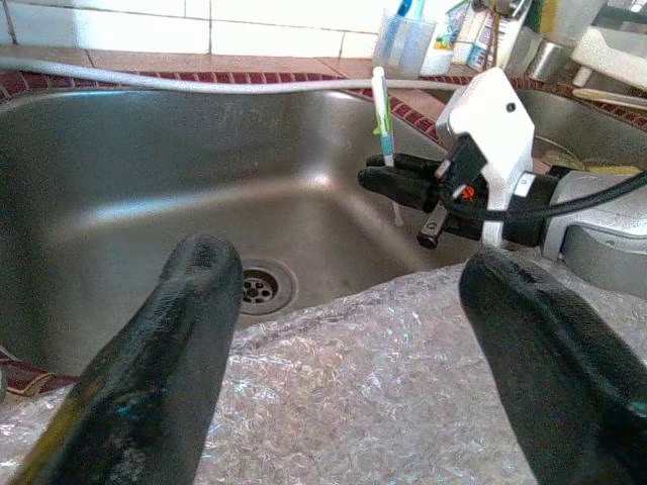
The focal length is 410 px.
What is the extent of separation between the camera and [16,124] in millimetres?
338

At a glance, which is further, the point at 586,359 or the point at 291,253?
the point at 291,253

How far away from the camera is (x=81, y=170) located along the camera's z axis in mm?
403

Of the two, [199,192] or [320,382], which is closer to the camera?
[320,382]

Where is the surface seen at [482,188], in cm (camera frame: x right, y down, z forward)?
(9.6, -3.2, 25.5)

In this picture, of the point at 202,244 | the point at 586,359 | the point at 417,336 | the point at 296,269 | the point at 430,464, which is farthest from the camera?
the point at 296,269

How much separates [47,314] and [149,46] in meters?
0.310

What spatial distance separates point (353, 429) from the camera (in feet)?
0.474

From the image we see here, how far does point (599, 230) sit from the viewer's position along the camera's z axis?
230 mm

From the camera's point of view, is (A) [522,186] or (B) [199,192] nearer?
(A) [522,186]

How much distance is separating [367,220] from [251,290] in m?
0.189

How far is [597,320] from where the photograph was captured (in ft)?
0.231

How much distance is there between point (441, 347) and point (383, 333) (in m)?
0.026

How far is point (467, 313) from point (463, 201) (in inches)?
6.43

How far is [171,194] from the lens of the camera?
1.575 feet

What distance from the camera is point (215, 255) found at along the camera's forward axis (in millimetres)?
92

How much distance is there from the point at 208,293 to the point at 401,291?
13.6cm

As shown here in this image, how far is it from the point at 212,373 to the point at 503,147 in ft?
0.694

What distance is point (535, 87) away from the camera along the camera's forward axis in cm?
76.3

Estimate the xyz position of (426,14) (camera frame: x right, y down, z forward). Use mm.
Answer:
(123, -286, 517)

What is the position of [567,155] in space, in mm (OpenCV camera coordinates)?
(456, -162, 779)

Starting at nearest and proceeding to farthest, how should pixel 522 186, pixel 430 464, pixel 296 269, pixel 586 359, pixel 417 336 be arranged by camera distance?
pixel 586 359 < pixel 430 464 < pixel 417 336 < pixel 522 186 < pixel 296 269

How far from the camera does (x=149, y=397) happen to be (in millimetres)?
56
